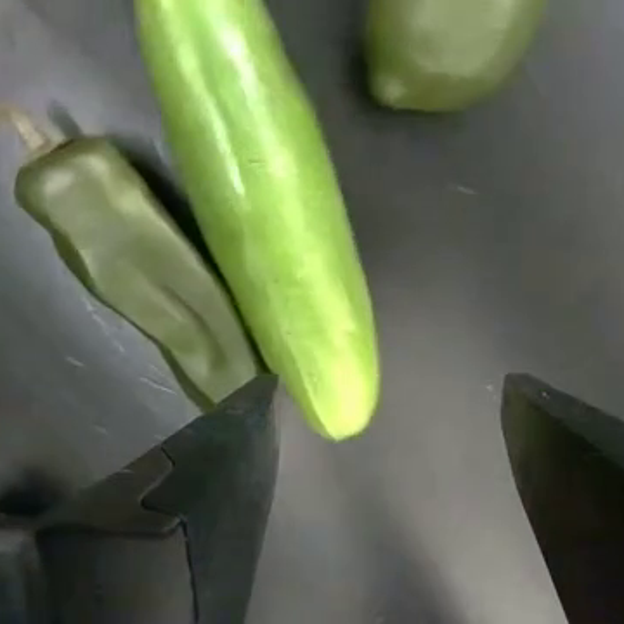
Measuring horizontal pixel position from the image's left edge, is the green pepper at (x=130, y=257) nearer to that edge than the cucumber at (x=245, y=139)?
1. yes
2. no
1. yes
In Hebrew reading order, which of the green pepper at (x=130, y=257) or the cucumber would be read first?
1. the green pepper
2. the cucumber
2. the cucumber
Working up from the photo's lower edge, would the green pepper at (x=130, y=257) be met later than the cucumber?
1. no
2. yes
1. no
